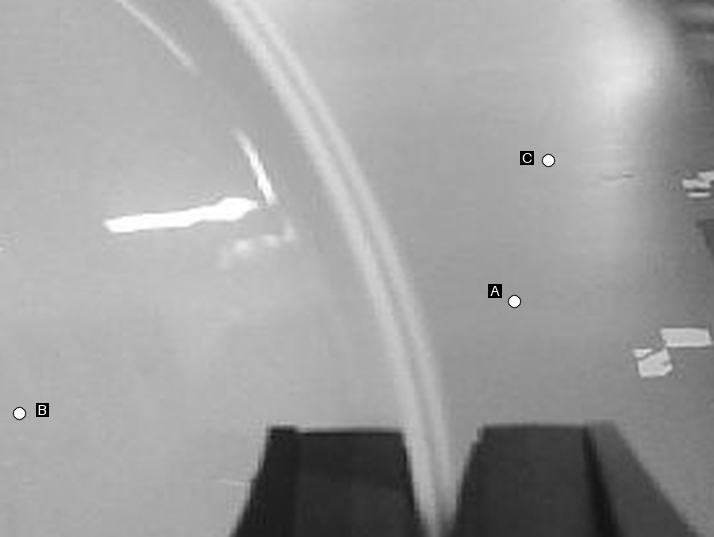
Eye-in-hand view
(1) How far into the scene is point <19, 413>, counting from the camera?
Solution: 0.16m.
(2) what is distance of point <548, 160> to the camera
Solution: 2.42m.
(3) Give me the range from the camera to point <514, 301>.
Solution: 2.01m.
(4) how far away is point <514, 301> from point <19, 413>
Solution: 1.88m.
